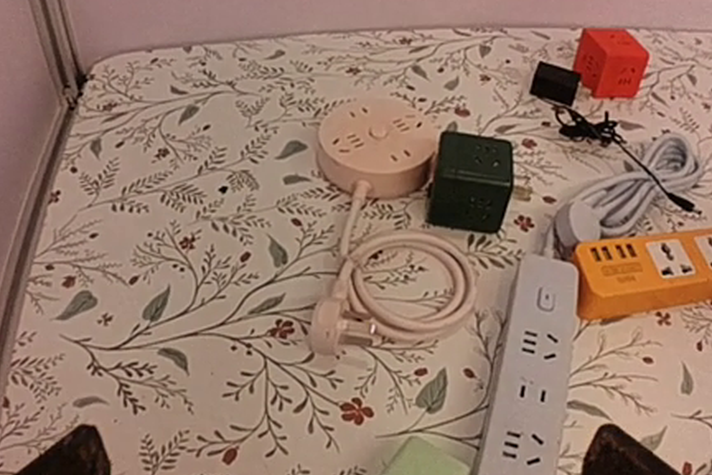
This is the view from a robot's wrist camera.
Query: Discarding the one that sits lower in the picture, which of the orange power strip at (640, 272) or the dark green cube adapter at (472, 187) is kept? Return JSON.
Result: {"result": "the dark green cube adapter"}
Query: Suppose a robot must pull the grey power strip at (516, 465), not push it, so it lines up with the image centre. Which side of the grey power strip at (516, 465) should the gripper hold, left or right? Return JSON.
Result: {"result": "left"}
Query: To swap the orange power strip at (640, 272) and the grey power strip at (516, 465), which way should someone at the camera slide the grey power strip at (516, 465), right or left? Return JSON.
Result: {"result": "right"}
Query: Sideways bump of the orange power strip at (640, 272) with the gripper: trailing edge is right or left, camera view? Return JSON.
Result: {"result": "left"}
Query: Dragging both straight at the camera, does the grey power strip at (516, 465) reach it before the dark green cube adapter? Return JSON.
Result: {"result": "yes"}
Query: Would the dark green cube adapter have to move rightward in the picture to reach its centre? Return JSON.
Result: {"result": "no"}
